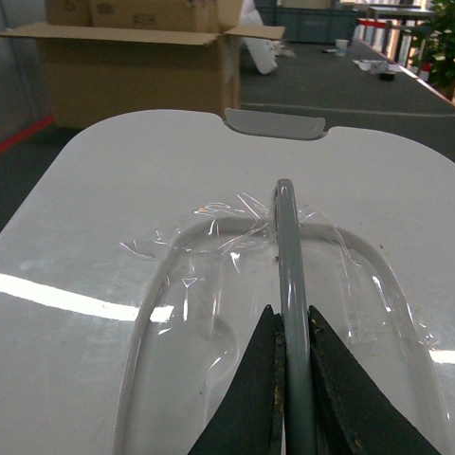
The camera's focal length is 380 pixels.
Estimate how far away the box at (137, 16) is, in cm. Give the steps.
Real size ≈ 30.0 cm
Opposite edges: (91, 16), (216, 16)
Apparent size = 216 - 91 = 125 px
Distance from the camera = focal length × real size / apparent size = 380 × 30.0 / 125 = 91.2 cm
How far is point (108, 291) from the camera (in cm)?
14.0
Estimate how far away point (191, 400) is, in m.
0.116
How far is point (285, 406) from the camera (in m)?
0.077
